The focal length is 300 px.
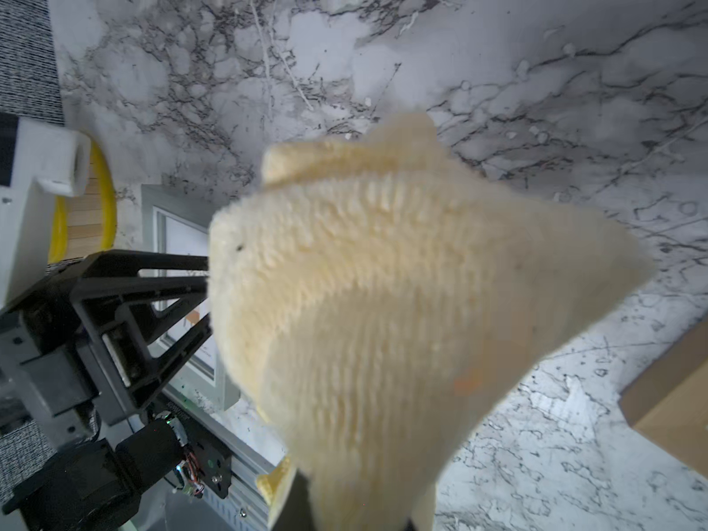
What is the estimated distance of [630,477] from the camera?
0.165 metres

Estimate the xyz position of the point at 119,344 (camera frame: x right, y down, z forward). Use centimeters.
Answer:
(-11.5, 3.6, 14.3)

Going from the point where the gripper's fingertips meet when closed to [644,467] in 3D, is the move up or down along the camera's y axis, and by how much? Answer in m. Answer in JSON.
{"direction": "down", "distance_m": 0.049}

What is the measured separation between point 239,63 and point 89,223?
29.0 cm

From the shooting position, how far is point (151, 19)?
28.9 cm

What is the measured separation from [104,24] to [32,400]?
400 millimetres

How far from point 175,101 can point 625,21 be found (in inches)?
13.51

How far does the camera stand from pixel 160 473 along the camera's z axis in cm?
36.7

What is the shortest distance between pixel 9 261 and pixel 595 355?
295 millimetres

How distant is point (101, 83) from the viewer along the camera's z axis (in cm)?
35.5

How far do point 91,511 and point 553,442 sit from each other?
1.346 feet

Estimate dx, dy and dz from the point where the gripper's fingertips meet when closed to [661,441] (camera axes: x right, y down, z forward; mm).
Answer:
(138, 24, 41)

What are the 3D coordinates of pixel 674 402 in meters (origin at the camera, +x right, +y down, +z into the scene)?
(0.137, 0.055, 0.133)

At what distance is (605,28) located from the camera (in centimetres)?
13.5

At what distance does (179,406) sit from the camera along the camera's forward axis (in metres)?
0.401

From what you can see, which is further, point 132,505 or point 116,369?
point 132,505

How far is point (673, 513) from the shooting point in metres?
0.160

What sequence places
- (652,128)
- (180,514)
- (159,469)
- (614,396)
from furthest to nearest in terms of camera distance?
1. (180,514)
2. (159,469)
3. (614,396)
4. (652,128)

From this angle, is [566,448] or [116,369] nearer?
[116,369]

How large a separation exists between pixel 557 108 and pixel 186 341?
23.8 cm

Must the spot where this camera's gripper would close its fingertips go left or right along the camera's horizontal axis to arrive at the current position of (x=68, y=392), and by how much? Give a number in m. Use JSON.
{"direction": "left", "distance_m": 0.132}

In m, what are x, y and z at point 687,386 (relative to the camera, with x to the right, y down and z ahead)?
(0.140, 0.047, 0.130)

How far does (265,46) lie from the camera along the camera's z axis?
22.6 cm

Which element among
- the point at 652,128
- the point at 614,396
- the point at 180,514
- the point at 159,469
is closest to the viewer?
the point at 652,128

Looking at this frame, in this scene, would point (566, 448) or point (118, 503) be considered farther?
point (118, 503)

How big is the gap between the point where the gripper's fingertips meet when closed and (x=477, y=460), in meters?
0.155

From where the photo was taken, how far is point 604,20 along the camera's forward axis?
0.134 m
